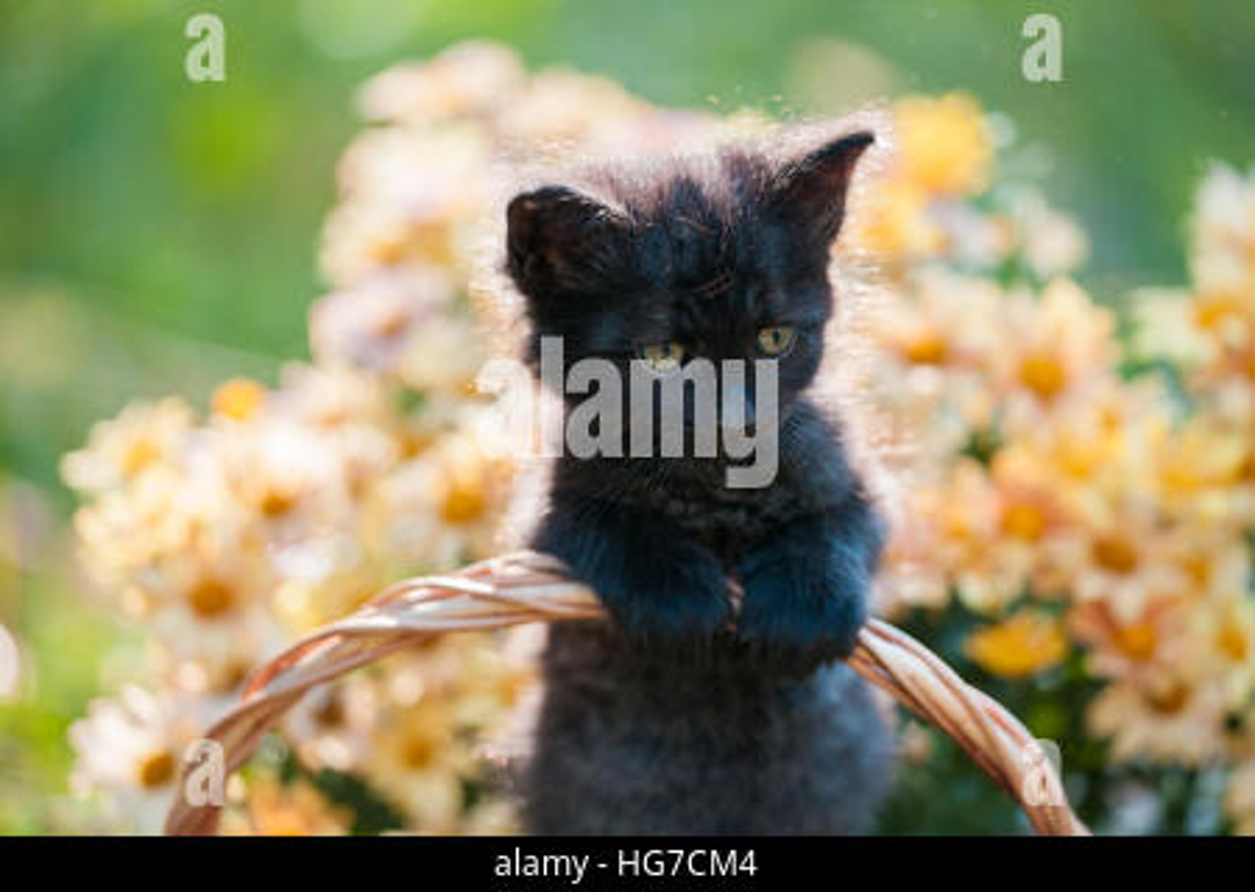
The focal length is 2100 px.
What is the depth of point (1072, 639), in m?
0.636
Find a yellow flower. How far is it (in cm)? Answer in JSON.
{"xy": [138, 751], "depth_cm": 60.2}
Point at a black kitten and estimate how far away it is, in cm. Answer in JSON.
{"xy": [693, 536], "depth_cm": 56.5}
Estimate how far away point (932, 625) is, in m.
0.653
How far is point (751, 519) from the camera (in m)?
0.566
